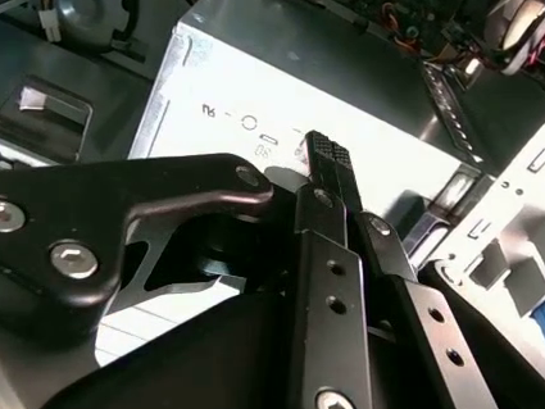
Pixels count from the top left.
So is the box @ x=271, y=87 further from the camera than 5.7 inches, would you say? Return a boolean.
true

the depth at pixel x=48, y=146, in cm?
22.4 centimeters

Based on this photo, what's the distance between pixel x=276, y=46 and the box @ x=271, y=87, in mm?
27 millimeters

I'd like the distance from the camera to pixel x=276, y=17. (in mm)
254 millimeters

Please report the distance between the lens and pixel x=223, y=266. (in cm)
11.1 centimeters

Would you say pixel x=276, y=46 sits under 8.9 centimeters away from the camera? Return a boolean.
false

